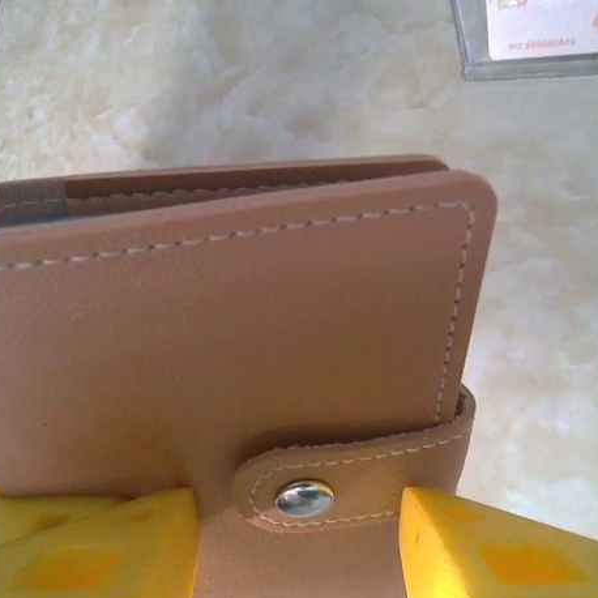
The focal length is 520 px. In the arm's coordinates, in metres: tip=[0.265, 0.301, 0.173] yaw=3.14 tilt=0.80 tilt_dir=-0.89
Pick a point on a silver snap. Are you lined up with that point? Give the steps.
Silver snap: pixel (304, 499)
Spot straight below the gripper: (301, 512)
Error right in the image: about 0.006 m
Error up in the image: about 0.004 m
Image right, in the arm's axes = (cos(yaw), sin(yaw)) = (cos(3.14), sin(3.14)) = (-1.000, 0.002)
Image up, in the arm's axes = (-sin(yaw), cos(yaw)) = (-0.002, -1.000)
Move = error right * image right + error up * image up = 0.006 * (-1.000, 0.002) + 0.004 * (-0.002, -1.000) = (-0.006, -0.004) m
New position = tip + move = (0.265, 0.301) + (-0.006, -0.004) = (0.259, 0.297) m
Length of the move = sqrt((-0.006)^2 + (-0.004)^2) = 0.007 m
Lined up (within 0.02 m)? 0.007 < 0.02, so yes
